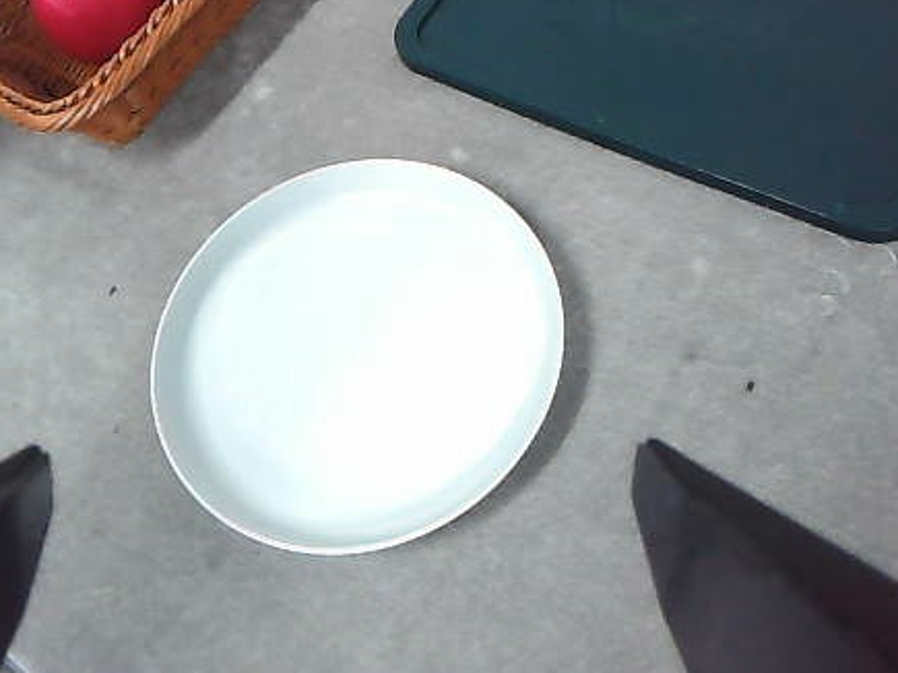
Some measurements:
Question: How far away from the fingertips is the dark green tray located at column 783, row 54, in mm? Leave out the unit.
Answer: 386

